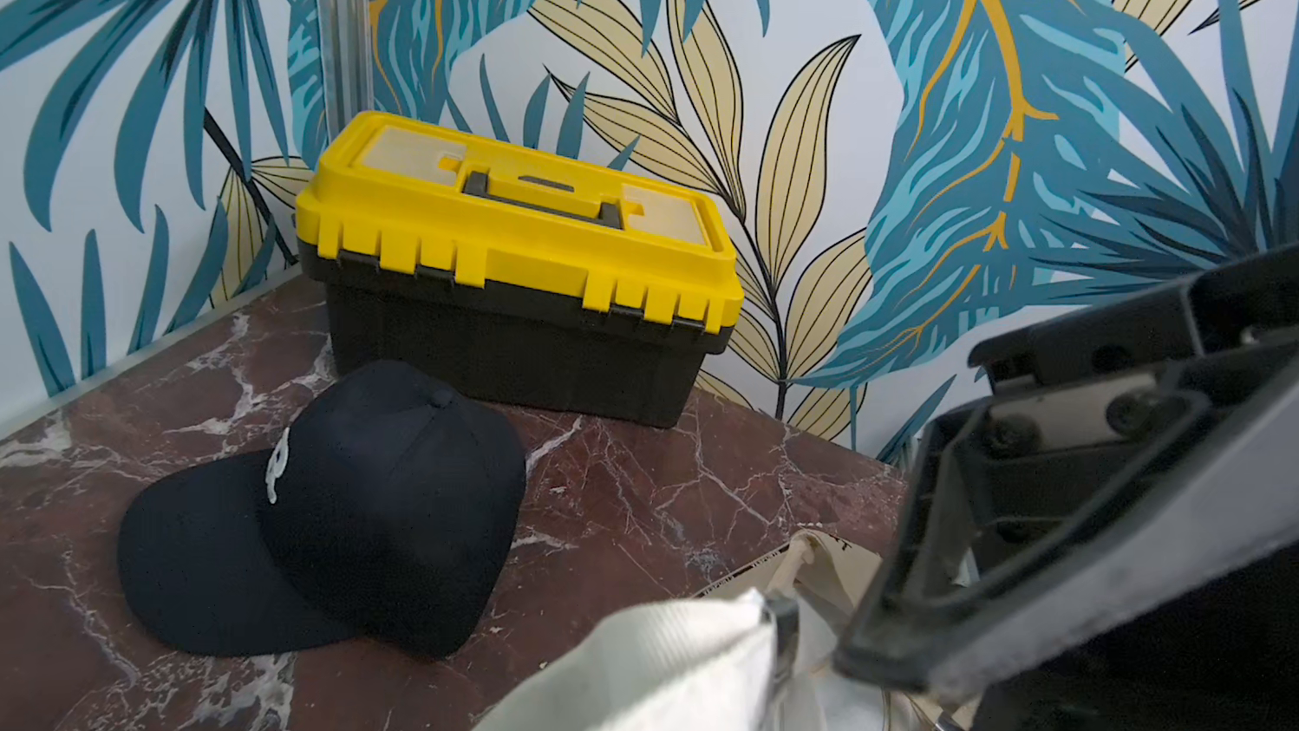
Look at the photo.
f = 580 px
I'm curious how long the black cap is. I need it in centimetres. 24.4 cm
